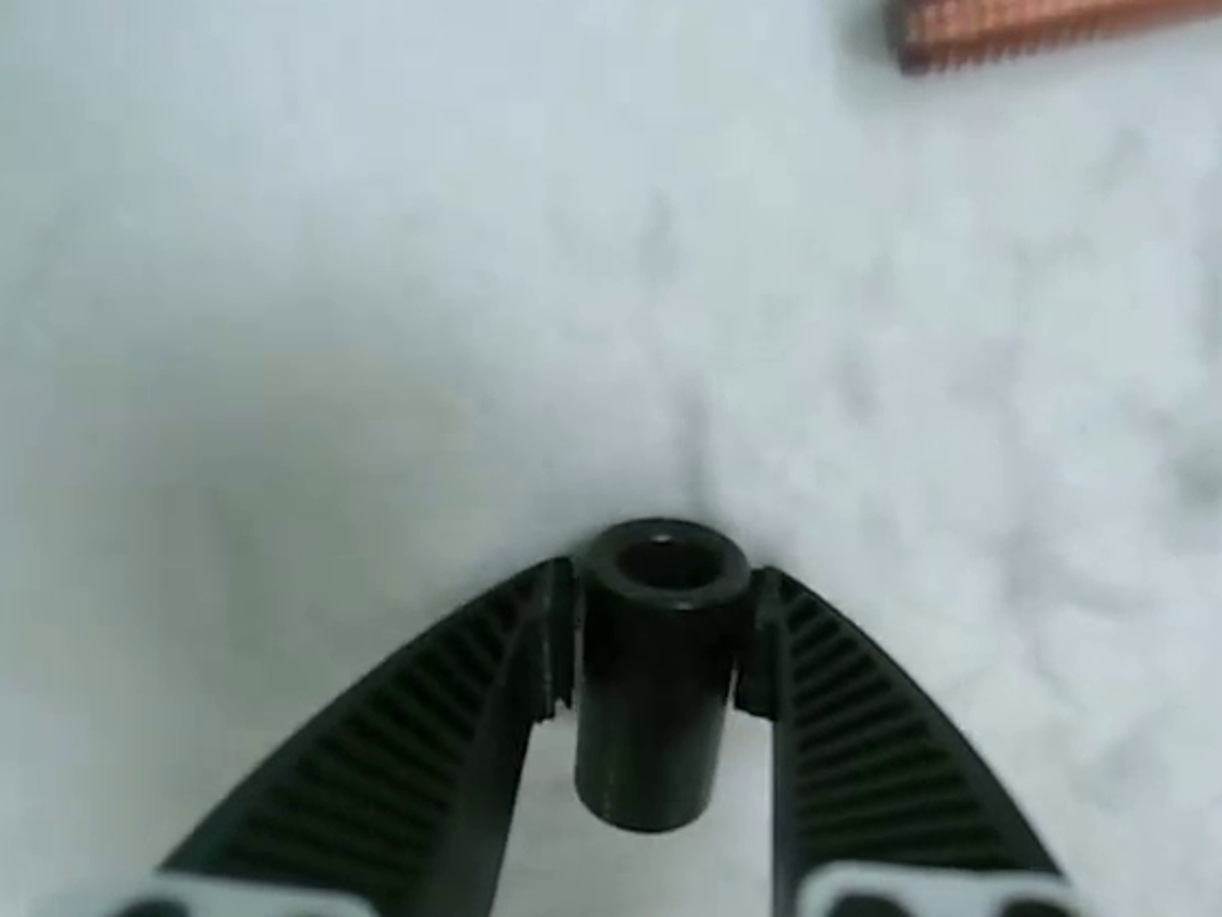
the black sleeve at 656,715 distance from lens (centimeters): 12.2
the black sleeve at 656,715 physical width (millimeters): 19
